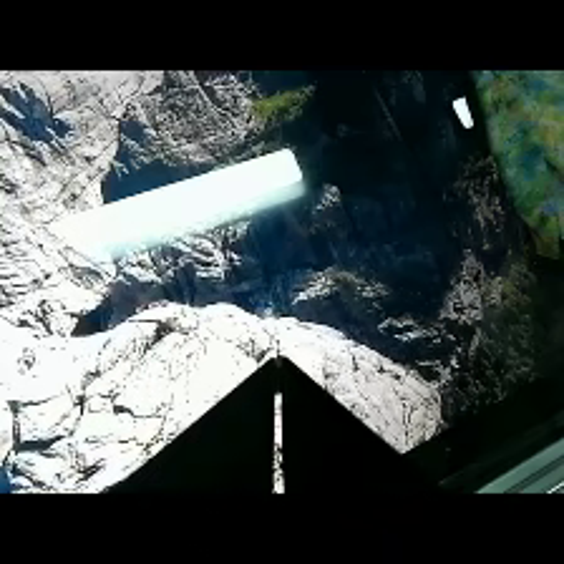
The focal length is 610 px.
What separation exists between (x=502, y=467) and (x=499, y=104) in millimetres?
390

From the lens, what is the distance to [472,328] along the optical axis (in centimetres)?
56.6

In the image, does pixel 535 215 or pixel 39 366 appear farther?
pixel 535 215

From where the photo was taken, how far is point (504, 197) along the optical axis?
63.5cm

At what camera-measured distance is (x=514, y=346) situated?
0.58 m

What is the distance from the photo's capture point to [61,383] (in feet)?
1.50

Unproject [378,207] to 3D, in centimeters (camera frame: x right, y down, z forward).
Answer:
(11.2, -8.2, 58.6)

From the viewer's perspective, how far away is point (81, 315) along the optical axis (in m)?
0.48

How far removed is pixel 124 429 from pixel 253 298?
152 mm

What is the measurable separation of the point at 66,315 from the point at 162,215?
0.12 m

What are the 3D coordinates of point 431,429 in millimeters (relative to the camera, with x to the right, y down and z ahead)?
(146, 119, 523)

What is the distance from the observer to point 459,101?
66.2cm

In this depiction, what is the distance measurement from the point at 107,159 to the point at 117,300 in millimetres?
130

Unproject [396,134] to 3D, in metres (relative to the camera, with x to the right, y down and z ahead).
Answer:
(0.138, -0.162, 0.625)

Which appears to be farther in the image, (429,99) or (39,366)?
(429,99)

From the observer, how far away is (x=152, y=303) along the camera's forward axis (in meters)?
0.50

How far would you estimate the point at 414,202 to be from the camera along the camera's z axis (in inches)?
23.58

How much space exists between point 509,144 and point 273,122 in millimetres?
267

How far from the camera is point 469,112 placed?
0.66 metres

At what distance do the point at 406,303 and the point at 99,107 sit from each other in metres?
0.33
